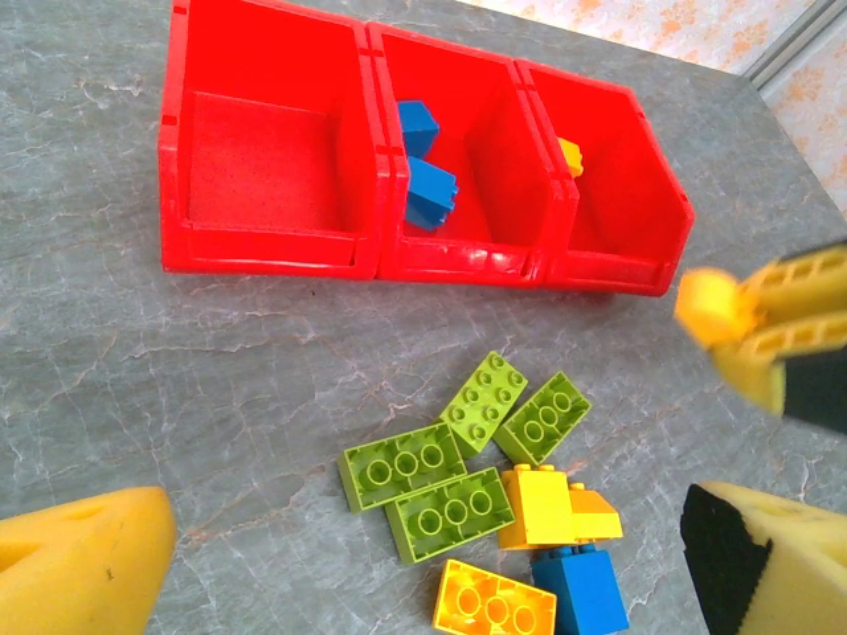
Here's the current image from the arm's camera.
(1) gripper close to the three-bin red tray @ (x=283, y=166): should it move right or left to line up?
(A) left
(B) right
Solution: (A) left
(2) Compared with the green lego @ (x=545, y=420), which side is the three-bin red tray @ (x=283, y=166) on in the image, left or right?
(A) left
(B) right
Solution: (A) left
(3) If the robot picked up the big blue brick @ (x=433, y=188), would it need to carry it left or right to reach the three-bin red tray @ (x=283, y=166)?
(A) right
(B) left
Solution: (B) left
(4) In the image, should the green lego @ (x=545, y=420) move up or down to reach the big blue brick @ (x=433, y=188)?
(A) down
(B) up
Solution: (B) up
(5) Picture-wise, does getting the three-bin red tray @ (x=283, y=166) to the green lego @ (x=545, y=420) require moving it down or up?
(A) up
(B) down
Solution: (B) down
